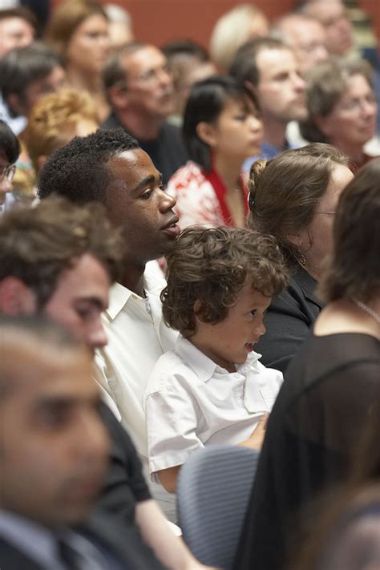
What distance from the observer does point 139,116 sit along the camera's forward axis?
941cm

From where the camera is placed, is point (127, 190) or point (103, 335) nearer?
point (103, 335)

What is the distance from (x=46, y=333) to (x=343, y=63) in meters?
6.73

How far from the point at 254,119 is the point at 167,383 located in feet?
12.8

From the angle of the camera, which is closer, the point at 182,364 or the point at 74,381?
the point at 74,381

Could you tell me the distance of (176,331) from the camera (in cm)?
487

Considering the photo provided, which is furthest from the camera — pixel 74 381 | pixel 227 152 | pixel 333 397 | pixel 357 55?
pixel 357 55

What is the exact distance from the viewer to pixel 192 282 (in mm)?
4543

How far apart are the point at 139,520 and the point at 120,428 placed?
6.2 inches

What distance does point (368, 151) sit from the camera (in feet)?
36.4

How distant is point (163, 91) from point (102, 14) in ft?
6.56

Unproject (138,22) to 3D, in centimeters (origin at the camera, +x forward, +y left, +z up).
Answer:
(1440, 37, 188)

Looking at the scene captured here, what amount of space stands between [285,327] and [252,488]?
1367mm

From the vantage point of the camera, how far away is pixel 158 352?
478 centimetres

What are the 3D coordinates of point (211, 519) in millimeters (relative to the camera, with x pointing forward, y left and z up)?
(3543, -37, -412)

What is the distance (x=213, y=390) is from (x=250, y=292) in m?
0.25

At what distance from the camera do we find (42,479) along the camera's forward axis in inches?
90.4

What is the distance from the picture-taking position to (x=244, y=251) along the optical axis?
15.0ft

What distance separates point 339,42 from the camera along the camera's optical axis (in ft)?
44.2

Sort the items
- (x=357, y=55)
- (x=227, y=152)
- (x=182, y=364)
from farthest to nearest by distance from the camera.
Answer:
(x=357, y=55), (x=227, y=152), (x=182, y=364)

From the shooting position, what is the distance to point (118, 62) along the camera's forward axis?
31.2 feet

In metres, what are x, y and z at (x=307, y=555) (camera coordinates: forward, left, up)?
(2.17, -0.13, -0.29)

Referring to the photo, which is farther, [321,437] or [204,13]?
[204,13]
